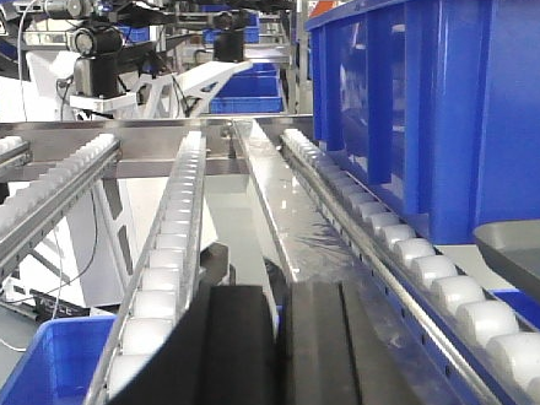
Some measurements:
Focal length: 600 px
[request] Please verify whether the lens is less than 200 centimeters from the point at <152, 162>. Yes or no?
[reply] yes
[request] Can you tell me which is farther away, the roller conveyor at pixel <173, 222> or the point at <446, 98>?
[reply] It's the roller conveyor at pixel <173, 222>.
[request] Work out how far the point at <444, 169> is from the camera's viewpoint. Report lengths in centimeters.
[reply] Around 38 centimeters.
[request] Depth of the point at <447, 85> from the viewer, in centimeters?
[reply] 37 centimeters or so.
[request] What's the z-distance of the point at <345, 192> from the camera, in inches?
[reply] The camera is 23 inches from the point at <345, 192>.
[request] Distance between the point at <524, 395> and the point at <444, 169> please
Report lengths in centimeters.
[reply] About 16 centimeters apart.
